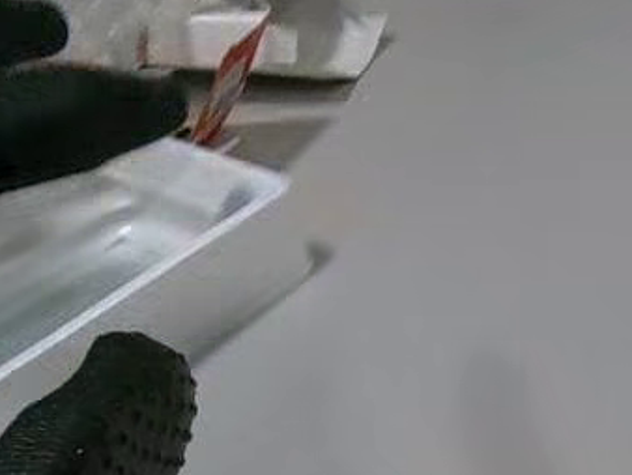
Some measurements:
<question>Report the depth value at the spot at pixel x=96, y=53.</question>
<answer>~39.9 cm.</answer>
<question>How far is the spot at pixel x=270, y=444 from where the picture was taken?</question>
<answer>~19.8 cm.</answer>
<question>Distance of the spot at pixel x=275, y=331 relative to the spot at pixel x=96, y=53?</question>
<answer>~22.4 cm.</answer>
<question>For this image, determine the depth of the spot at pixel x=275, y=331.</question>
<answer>~23.7 cm.</answer>
